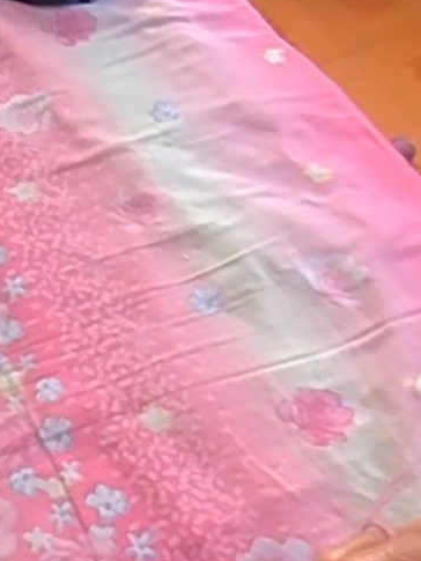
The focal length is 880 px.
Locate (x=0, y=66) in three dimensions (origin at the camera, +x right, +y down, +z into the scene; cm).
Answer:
(-27.1, -27.4, 114.5)

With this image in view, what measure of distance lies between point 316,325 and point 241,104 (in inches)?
12.73

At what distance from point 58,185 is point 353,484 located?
47.6cm

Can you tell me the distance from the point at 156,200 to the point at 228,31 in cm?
32.1

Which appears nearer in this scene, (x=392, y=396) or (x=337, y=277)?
(x=392, y=396)

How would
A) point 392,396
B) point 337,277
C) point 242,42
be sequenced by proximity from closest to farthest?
point 392,396
point 337,277
point 242,42

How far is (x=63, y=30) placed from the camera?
1.177 meters

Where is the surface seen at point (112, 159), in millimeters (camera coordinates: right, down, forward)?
(-115, -140, 1036)

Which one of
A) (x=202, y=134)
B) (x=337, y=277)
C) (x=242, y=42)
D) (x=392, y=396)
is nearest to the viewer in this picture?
(x=392, y=396)

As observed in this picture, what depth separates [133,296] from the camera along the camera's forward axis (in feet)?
3.013

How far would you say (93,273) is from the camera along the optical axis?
36.94 inches

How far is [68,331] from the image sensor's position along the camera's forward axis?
2.922 feet

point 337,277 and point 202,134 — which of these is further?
point 202,134

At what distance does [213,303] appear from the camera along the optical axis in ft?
2.996

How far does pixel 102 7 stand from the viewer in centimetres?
120.4

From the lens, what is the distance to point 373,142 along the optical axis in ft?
3.510

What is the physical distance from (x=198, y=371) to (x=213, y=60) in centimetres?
46.7

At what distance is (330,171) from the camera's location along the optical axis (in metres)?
1.026

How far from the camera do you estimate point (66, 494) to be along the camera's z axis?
2.564 feet

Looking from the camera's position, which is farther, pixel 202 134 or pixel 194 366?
pixel 202 134

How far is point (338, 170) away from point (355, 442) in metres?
0.343

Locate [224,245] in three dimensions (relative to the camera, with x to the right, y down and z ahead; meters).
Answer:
(0.015, -0.036, 0.954)

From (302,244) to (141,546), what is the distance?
371mm
